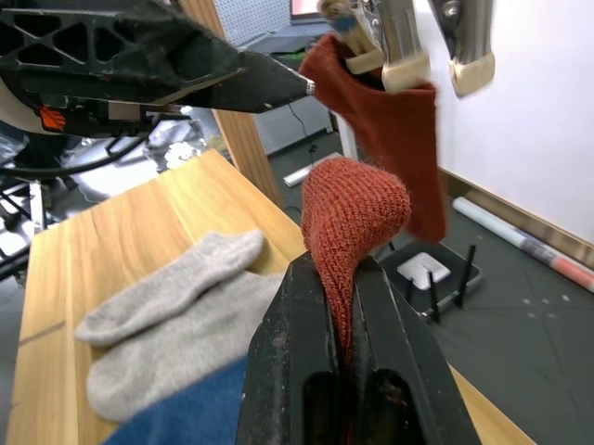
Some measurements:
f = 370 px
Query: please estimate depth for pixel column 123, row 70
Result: 100 mm.
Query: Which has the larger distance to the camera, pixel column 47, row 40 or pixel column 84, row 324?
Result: Pixel column 84, row 324.
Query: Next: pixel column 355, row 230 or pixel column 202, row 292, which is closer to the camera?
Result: Pixel column 355, row 230.
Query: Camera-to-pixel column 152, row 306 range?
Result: 321 mm.
